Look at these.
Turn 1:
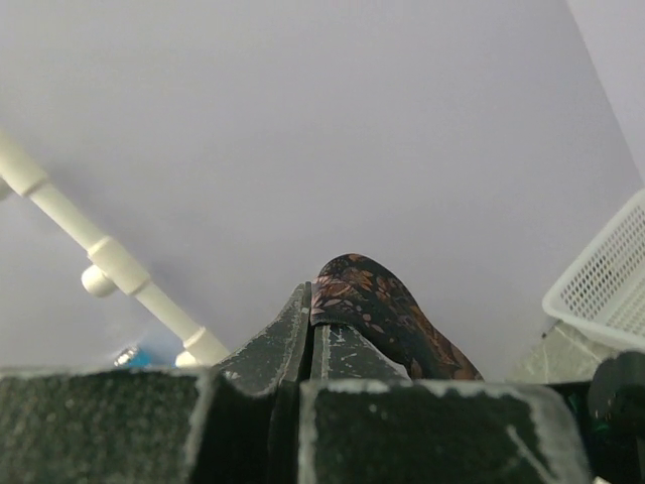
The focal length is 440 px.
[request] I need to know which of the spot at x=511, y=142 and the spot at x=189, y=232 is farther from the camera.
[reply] spot at x=511, y=142
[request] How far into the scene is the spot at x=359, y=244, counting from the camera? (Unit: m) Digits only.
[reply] 0.666
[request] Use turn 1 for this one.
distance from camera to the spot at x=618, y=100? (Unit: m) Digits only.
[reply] 0.780
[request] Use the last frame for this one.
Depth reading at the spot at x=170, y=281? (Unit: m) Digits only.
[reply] 0.582
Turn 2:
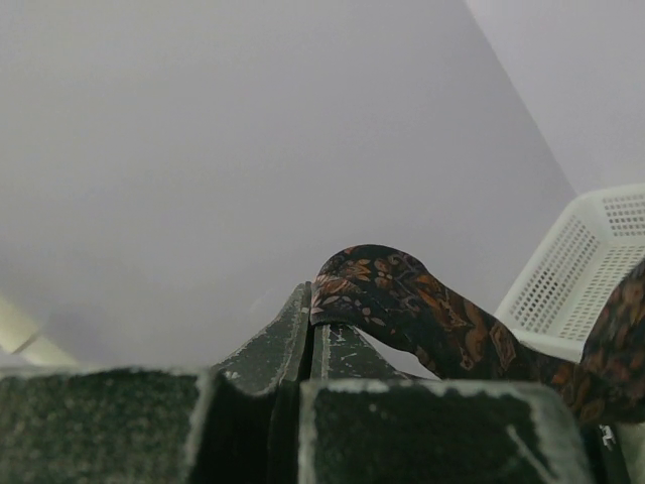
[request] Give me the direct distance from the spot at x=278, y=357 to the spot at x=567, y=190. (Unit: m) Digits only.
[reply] 0.940
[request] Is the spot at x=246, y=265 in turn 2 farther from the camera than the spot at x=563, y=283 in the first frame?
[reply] Nope.
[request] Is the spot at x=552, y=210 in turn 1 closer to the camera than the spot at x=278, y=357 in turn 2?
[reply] Nope.
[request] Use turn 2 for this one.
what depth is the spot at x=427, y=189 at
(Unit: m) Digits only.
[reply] 0.719
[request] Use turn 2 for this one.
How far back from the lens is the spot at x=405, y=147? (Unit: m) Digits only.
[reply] 0.701
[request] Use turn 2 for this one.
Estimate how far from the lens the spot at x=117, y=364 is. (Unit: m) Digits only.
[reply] 0.528
